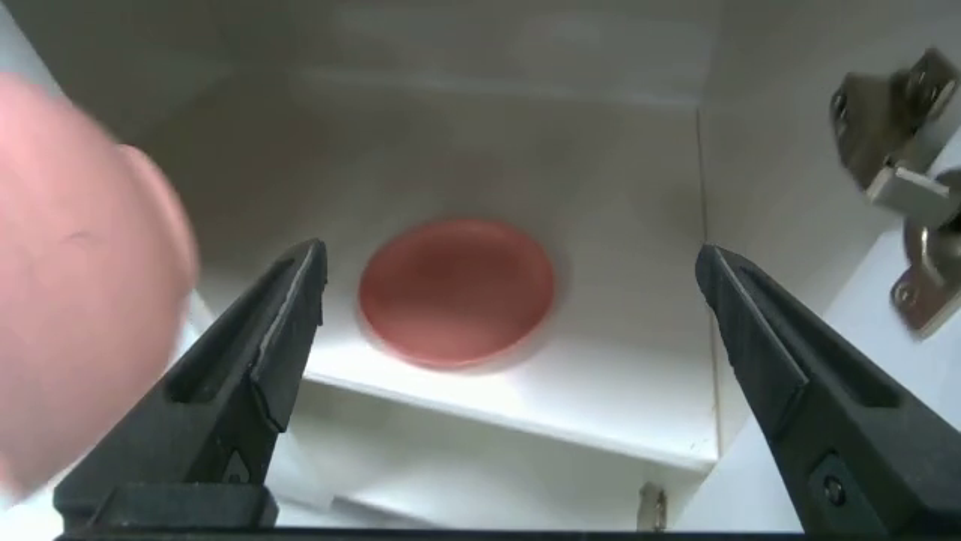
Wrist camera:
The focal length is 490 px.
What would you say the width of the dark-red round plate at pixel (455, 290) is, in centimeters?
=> About 17.3 cm, judging by the image.
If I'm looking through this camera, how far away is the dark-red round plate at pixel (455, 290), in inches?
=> Maybe 17.0 in.
